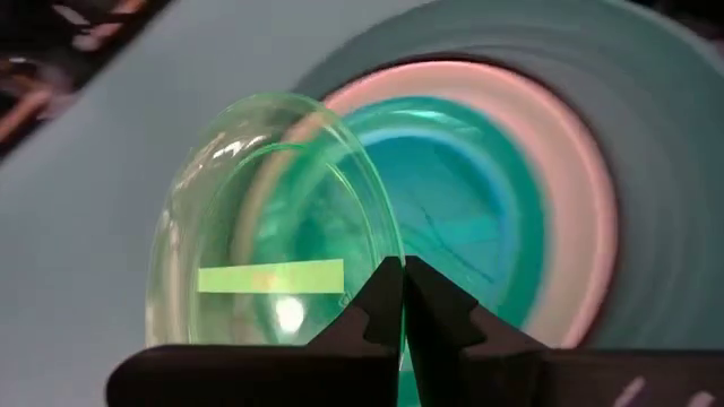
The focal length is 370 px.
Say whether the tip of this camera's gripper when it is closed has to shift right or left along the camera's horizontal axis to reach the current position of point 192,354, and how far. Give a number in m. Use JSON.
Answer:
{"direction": "left", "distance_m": 0.027}

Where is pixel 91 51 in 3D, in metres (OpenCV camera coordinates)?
(-0.348, -0.198, 0.459)

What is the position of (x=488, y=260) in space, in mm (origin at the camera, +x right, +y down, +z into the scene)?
(57, 25, 170)

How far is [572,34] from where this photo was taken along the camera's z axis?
0.648ft

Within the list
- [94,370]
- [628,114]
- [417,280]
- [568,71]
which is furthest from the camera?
[94,370]

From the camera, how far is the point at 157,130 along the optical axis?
0.381m

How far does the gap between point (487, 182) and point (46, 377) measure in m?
0.387

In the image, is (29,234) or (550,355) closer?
(550,355)

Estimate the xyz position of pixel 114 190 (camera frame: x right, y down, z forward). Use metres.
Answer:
(-0.258, -0.018, 0.373)

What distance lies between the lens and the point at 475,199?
0.184 meters

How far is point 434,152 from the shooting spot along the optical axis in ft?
0.654

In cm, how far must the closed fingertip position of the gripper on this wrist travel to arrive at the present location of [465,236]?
8.1

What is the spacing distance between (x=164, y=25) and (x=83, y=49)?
0.333 ft

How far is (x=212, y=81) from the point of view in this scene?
0.371 m

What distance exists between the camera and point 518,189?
175 mm

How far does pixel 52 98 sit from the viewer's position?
0.488 meters

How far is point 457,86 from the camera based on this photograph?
0.660 ft

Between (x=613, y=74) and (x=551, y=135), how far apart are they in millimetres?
46

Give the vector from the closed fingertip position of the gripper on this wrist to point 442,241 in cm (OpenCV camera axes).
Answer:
(2.9, -0.2, 7.5)

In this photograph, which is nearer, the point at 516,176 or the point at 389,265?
the point at 389,265

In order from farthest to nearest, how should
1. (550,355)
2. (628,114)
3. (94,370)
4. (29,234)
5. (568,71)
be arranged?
(29,234) > (94,370) > (568,71) > (628,114) > (550,355)

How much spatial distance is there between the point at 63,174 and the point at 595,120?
53.8 cm

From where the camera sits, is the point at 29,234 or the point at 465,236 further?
the point at 29,234

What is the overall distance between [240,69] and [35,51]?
0.934 ft

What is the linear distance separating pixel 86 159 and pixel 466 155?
1.460 ft

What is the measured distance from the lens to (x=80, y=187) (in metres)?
0.405

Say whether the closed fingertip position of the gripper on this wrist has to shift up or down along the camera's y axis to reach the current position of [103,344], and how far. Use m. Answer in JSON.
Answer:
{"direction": "down", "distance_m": 0.092}
